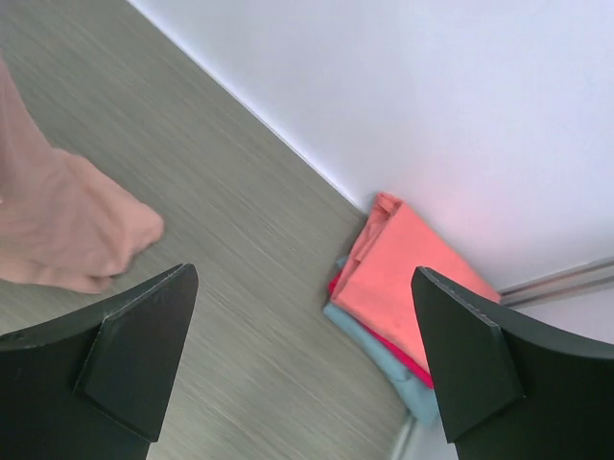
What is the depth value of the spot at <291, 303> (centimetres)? About 57.1 centimetres
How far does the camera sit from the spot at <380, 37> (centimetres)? About 49.7 centimetres
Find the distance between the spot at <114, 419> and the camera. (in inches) About 3.5 inches
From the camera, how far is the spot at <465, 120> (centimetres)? About 51.1 centimetres
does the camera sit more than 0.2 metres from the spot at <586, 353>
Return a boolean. False
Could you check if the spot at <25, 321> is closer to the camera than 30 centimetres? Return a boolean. False
